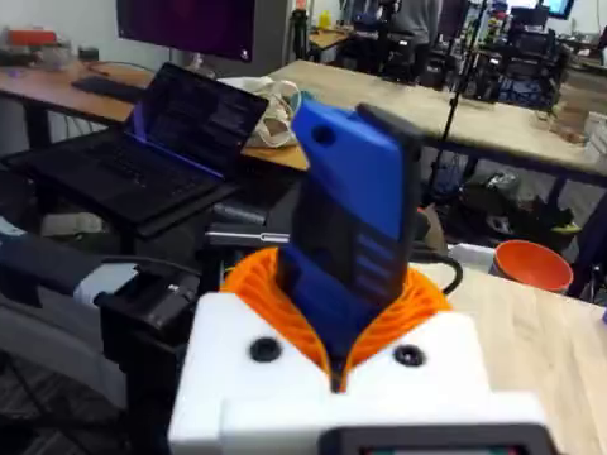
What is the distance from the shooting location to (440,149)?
2009 millimetres

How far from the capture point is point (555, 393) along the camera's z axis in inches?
24.21

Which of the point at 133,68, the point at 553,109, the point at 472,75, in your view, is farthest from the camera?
the point at 472,75

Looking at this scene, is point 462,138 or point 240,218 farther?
point 462,138

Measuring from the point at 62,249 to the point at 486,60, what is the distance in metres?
2.597

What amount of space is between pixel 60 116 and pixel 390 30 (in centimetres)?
218.1

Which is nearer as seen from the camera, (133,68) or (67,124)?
(133,68)

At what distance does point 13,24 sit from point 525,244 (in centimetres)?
200.4

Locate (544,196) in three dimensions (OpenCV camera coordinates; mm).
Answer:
(1593, -206, 2996)

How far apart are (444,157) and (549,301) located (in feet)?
8.779

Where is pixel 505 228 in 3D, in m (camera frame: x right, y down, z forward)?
(1.098, 0.003, 2.477)

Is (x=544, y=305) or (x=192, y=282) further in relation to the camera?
(x=544, y=305)

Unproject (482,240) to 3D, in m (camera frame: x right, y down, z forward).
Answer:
(0.966, 0.071, 2.461)

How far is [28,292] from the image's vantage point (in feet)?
1.287

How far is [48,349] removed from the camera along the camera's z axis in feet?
1.352

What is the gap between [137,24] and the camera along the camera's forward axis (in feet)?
5.821

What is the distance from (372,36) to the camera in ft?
12.234

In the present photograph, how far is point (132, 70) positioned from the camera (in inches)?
75.78

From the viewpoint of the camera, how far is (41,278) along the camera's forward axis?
381mm

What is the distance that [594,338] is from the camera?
0.730 metres

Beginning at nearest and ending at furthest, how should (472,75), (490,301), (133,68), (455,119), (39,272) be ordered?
(39,272)
(490,301)
(133,68)
(455,119)
(472,75)

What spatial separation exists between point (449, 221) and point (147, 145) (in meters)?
1.978

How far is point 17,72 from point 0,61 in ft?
0.322
